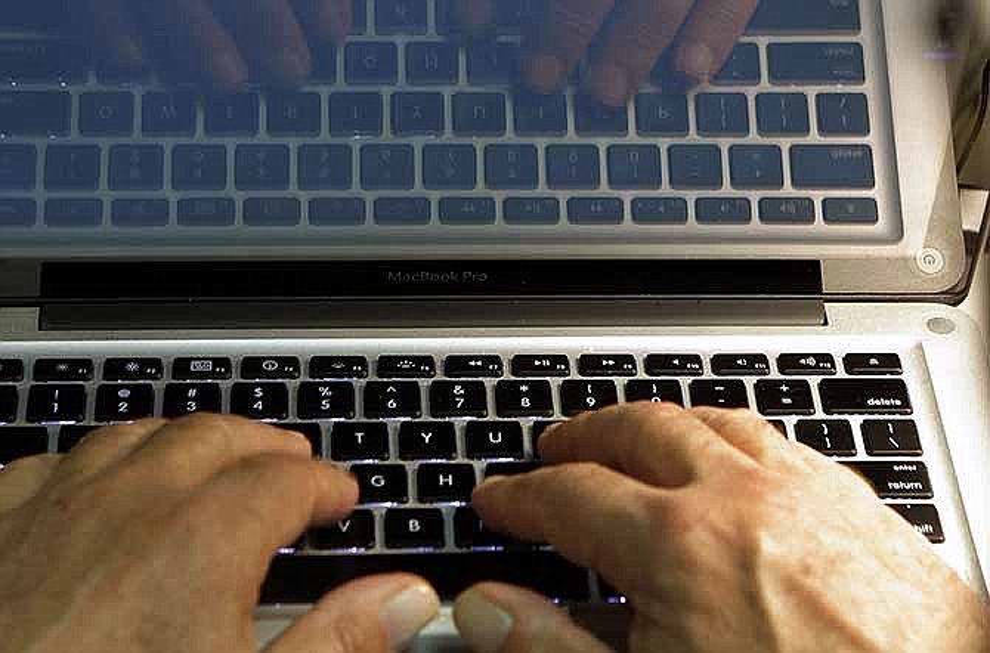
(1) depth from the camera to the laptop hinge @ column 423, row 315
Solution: Depth: 0.521 m.
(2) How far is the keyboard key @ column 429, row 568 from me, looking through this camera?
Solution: I'd say 0.469 m.
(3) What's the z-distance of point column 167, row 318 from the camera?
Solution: About 0.516 m.
